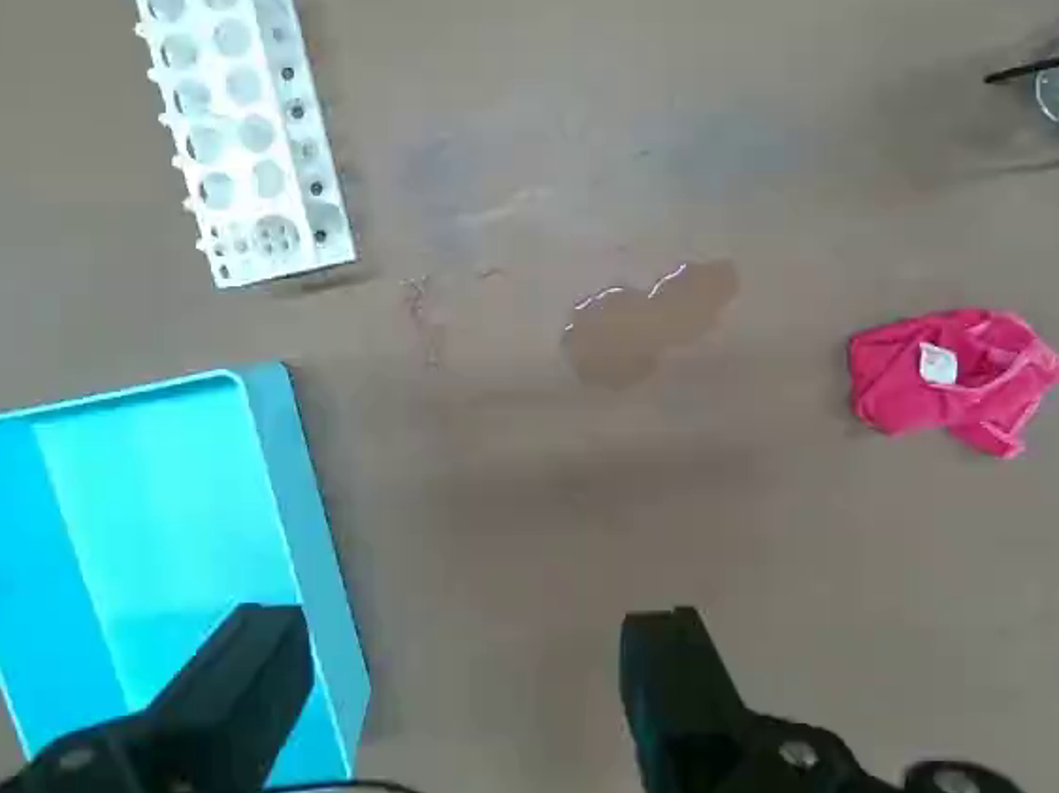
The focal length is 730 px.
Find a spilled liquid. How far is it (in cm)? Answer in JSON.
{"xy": [643, 317], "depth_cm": 55.7}
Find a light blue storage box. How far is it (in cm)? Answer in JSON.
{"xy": [315, 554], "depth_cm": 55.7}
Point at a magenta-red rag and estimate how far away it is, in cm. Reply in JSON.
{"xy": [954, 375], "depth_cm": 51.1}
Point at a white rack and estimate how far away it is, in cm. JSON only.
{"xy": [228, 119], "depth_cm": 44.6}
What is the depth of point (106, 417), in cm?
59.2
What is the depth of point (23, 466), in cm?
58.2
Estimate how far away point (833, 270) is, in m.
0.55
